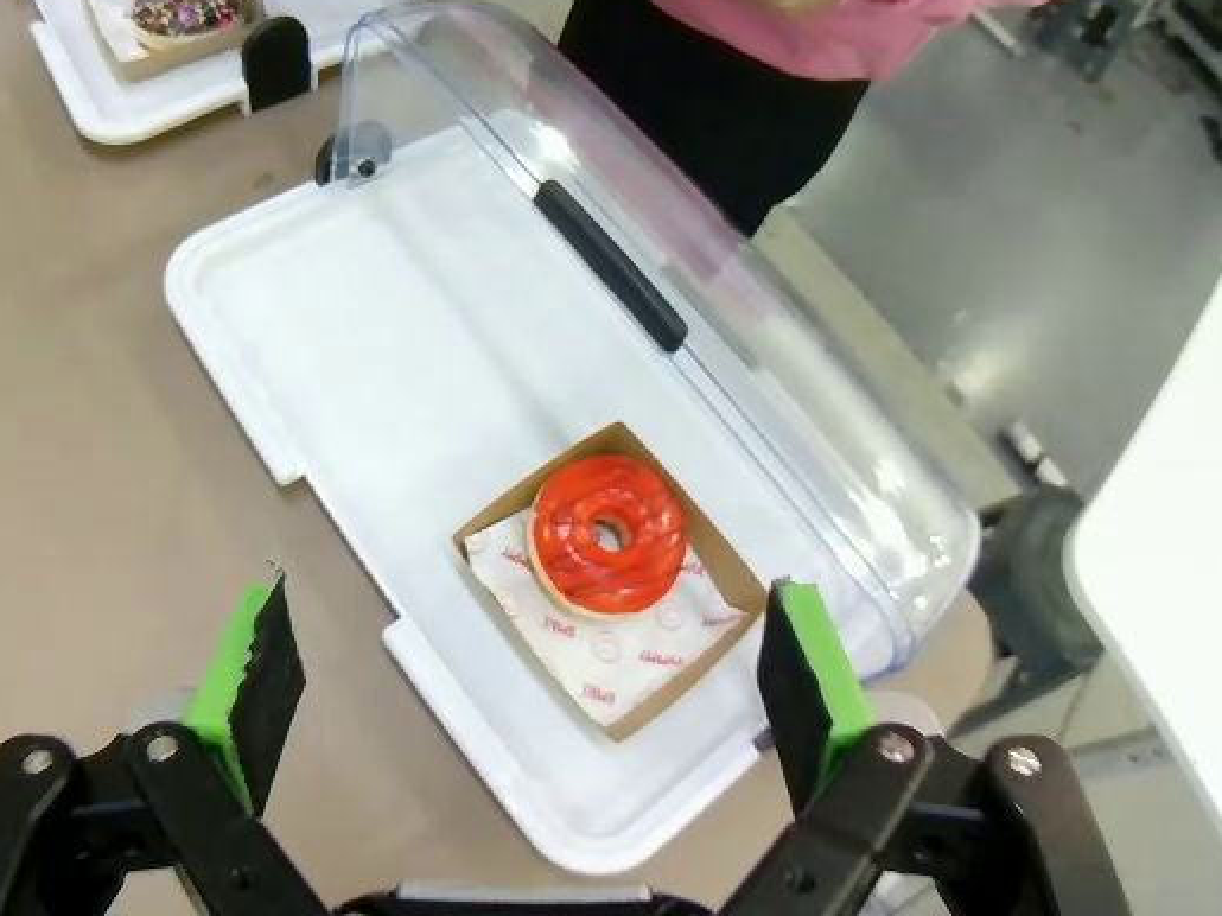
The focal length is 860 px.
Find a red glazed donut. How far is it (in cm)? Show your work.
Location: (618, 494)
Opposite edges: (608, 456), (608, 615)
Apparent size = 615 − 456 = 159 px
Physical size ≈ 9.1 cm
Distance = focal length × physical size / apparent size = 860 × 9.1 / 159 = 49.2 cm
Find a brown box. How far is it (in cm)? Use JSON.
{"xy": [734, 577], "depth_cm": 48.5}
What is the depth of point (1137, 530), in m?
0.61
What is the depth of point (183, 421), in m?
0.49
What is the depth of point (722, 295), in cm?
37.3
